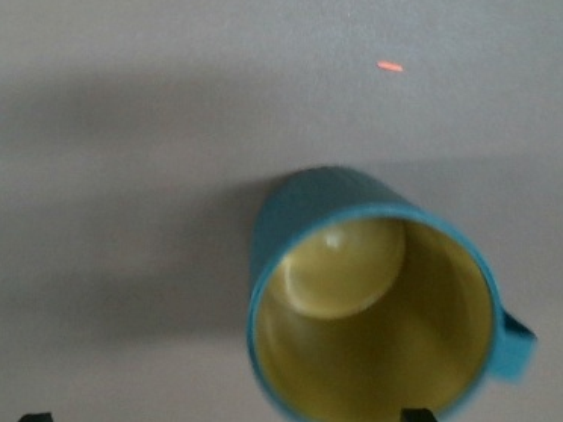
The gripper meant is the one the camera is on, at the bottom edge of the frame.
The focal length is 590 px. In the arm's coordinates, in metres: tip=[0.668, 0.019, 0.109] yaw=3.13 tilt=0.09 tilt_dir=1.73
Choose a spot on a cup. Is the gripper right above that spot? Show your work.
Cup: pixel (370, 310)
Where the gripper would land: (238, 279)
Offset right in the picture ≈ 0.064 m
Offset up in the picture ≈ -0.015 m
Picture right, in the arm's axes = (cos(yaw), sin(yaw)) = (cos(3.13), sin(3.13)) = (-1.000, 0.012)
Picture up, in the arm's axes = (-sin(yaw), cos(yaw)) = (-0.012, -1.000)
Move = offset right × picture right + offset up × picture up = 0.064 × (-1.000, 0.012) + (-0.015) × (-0.012, -1.000) = (-0.064, 0.016) m
Target = tip + move = (0.668, 0.019) + (-0.064, 0.016) = (0.604, 0.035) m
Length of the move = √((-0.064)² + 0.016²) = 0.066 m
Lined up (within 0.02 m)? 0.066 ≥ 0.02, so no
